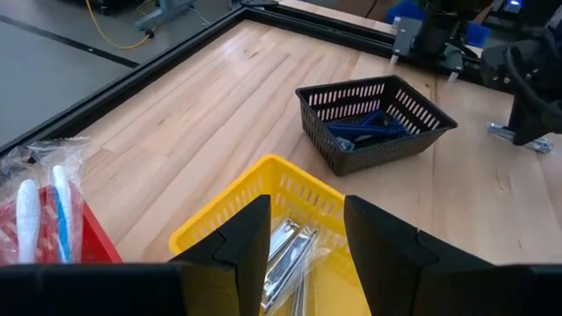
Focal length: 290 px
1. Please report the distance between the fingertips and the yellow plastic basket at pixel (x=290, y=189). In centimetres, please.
13.8cm
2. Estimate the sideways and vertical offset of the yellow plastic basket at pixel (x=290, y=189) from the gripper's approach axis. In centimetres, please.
left: 0.5cm and down: 5.2cm
